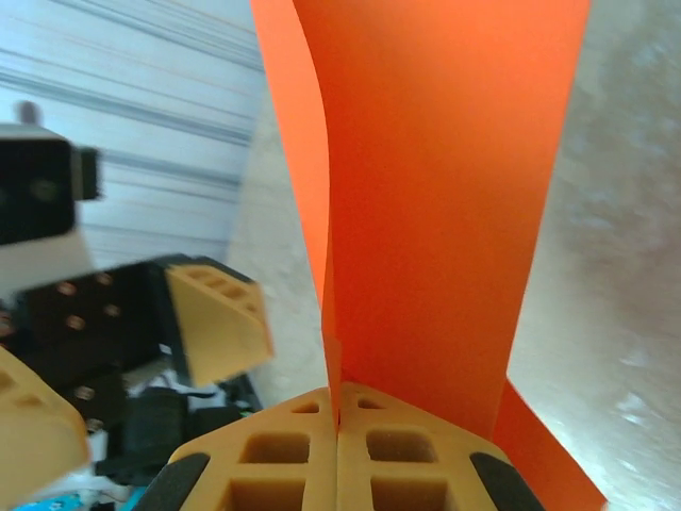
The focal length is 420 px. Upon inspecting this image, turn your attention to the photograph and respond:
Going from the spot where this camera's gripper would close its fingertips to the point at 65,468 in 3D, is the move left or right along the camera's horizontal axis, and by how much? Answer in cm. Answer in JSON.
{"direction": "left", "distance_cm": 6.9}

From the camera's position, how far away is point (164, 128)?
593 mm

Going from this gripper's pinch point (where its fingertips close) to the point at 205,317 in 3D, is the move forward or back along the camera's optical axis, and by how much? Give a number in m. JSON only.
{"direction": "forward", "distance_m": 0.087}

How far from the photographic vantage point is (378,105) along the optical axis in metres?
0.094

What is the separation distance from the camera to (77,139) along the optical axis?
1.829ft

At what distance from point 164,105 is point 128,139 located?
0.227 ft

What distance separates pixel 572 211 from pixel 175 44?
555 mm

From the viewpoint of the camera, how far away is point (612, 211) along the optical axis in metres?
0.172

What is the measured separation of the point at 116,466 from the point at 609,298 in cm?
41.1

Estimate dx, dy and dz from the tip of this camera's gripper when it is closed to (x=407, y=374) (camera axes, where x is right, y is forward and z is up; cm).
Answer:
(1.6, 0.5, 0.5)

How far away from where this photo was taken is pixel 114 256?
64.0 cm

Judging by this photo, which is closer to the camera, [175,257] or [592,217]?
[592,217]

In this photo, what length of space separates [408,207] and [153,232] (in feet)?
2.069

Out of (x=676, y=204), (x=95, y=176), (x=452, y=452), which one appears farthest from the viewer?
(x=95, y=176)

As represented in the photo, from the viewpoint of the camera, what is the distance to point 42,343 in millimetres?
164

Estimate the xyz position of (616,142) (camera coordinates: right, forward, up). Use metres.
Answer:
(0.116, 0.174, 0.046)

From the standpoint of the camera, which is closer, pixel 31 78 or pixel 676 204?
pixel 676 204

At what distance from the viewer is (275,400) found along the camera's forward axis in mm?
451

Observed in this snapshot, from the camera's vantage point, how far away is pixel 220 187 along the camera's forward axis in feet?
2.160

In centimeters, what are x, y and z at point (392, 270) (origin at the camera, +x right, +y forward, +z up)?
(1.3, 9.7, -0.4)

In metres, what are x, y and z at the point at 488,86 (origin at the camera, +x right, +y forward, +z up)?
(0.034, 0.095, 0.038)

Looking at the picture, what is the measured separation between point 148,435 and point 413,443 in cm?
40.5

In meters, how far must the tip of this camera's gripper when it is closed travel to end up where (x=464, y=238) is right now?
0.047

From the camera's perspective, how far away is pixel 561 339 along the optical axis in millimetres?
185

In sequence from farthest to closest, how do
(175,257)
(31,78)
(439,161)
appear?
1. (31,78)
2. (175,257)
3. (439,161)

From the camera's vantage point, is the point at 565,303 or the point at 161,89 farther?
the point at 161,89

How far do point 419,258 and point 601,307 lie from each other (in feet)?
0.391
